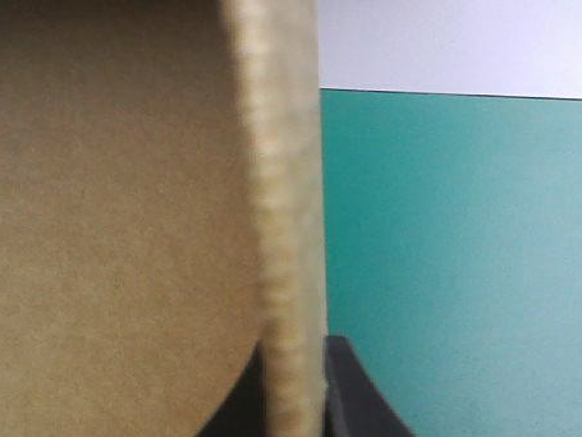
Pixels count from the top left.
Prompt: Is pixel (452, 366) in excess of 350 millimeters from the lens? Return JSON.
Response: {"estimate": true}

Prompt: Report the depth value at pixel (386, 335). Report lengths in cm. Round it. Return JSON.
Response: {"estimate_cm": 48}

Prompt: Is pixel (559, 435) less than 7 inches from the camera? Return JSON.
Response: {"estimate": false}

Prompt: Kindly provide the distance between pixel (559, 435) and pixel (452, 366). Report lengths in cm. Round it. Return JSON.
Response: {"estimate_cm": 8}

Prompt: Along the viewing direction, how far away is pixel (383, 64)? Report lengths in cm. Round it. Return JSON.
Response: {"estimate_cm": 63}

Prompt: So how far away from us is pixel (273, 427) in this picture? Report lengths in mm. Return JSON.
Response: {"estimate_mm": 86}

